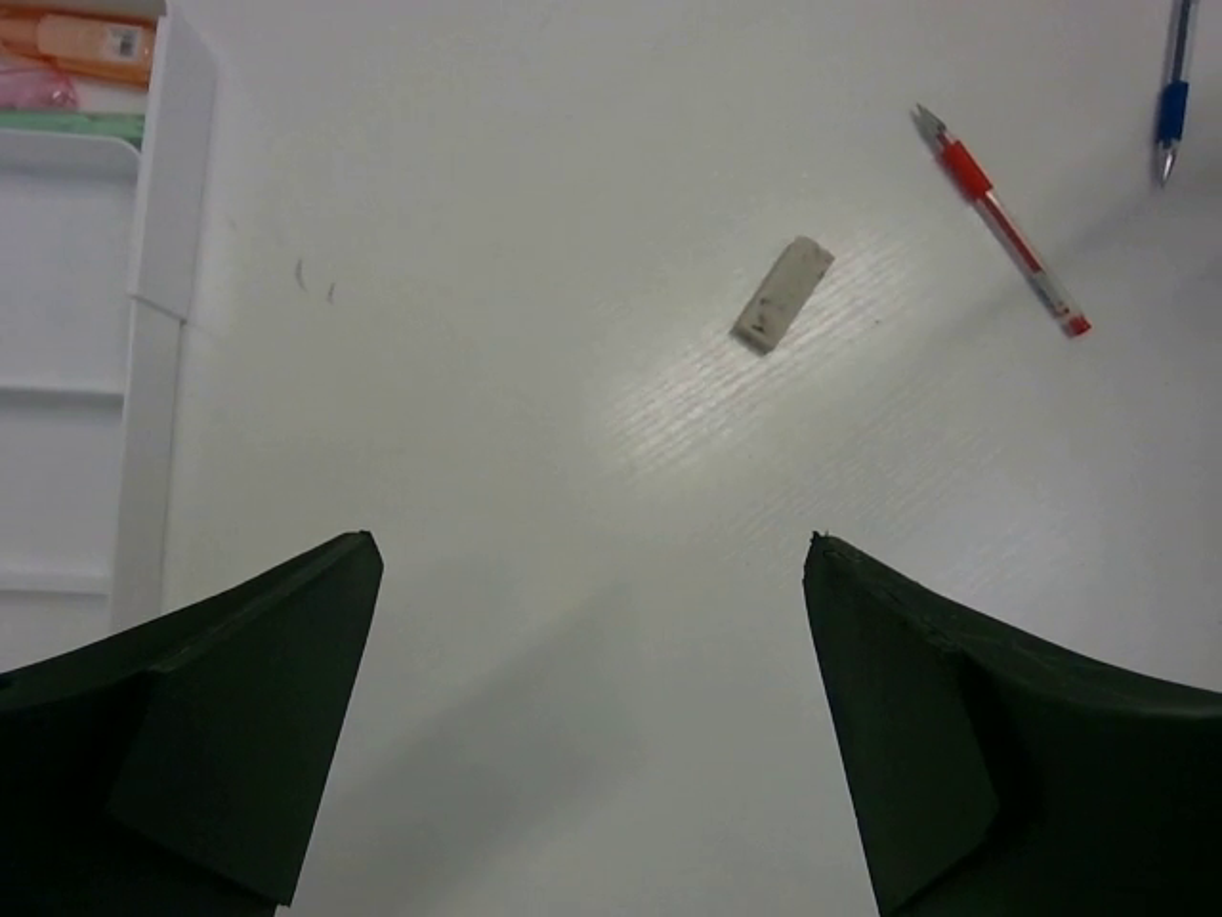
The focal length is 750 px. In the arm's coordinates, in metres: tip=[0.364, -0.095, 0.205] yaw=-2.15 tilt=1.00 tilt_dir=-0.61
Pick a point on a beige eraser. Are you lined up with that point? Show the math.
Beige eraser: pixel (804, 262)
Spot straight below the gripper: (585, 557)
Gap right in the image ≈ 0.103 m
Gap up in the image ≈ 0.135 m
Image right, in the arm's axes = (cos(yaw), sin(yaw)) = (cos(-2.15), sin(-2.15)) = (-0.547, -0.837)
Image up, in the arm's axes = (-sin(yaw), cos(yaw)) = (0.837, -0.547)
Move = gap right * image right + gap up * image up = 0.103 * (-0.547, -0.837) + 0.135 * (0.837, -0.547) = (0.057, -0.160) m
New position = tip + move = (0.364, -0.095) + (0.057, -0.160) = (0.421, -0.255) m
Length of the move = sqrt(0.057^2 + (-0.160)^2) = 0.170 m
Lined up (within 0.02 m)? 0.170 >= 0.02, so no
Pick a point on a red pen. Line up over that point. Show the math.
Red pen: pixel (957, 161)
Spot straight below the gripper: (585, 557)
Gap right in the image ≈ 0.182 m
Gap up in the image ≈ 0.189 m
Image right, in the arm's axes = (cos(yaw), sin(yaw)) = (cos(-2.15), sin(-2.15)) = (-0.547, -0.837)
Image up, in the arm's axes = (-sin(yaw), cos(yaw)) = (0.837, -0.547)
Move = gap right * image right + gap up * image up = 0.182 * (-0.547, -0.837) + 0.189 * (0.837, -0.547) = (0.059, -0.256) m
New position = tip + move = (0.364, -0.095) + (0.059, -0.256) = (0.423, -0.351) m
Length of the move = sqrt(0.059^2 + (-0.256)^2) = 0.263 m
Lined up to begin with (within 0.02 m)? 0.263 >= 0.02, so no
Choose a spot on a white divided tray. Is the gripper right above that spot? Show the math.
White divided tray: pixel (100, 214)
Spot straight below the gripper: (585, 557)
Gap right in the image ≈ -0.216 m
Gap up in the image ≈ 0.153 m
Image right, in the arm's axes = (cos(yaw), sin(yaw)) = (cos(-2.15), sin(-2.15)) = (-0.547, -0.837)
Image up, in the arm's axes = (-sin(yaw), cos(yaw)) = (0.837, -0.547)
Move = gap right * image right + gap up * image up = -0.216 * (-0.547, -0.837) + 0.153 * (0.837, -0.547) = (0.246, 0.097) m
New position = tip + move = (0.364, -0.095) + (0.246, 0.097) = (0.610, 0.002) m
Length of the move = sqrt(0.246^2 + 0.097^2) = 0.264 m
Lined up (within 0.02 m)? 0.264 >= 0.02, so no
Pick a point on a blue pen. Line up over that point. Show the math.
Blue pen: pixel (1173, 106)
Spot straight below the gripper: (585, 557)
Gap right in the image ≈ 0.296 m
Gap up in the image ≈ 0.221 m
Image right, in the arm's axes = (cos(yaw), sin(yaw)) = (cos(-2.15), sin(-2.15)) = (-0.547, -0.837)
Image up, in the arm's axes = (-sin(yaw), cos(yaw)) = (0.837, -0.547)
Move = gap right * image right + gap up * image up = 0.296 * (-0.547, -0.837) + 0.221 * (0.837, -0.547) = (0.023, -0.369) m
New position = tip + move = (0.364, -0.095) + (0.023, -0.369) = (0.387, -0.464) m
Length of the move = sqrt(0.023^2 + (-0.369)^2) = 0.370 m
Lined up to begin with (within 0.02 m)? 0.370 >= 0.02, so no
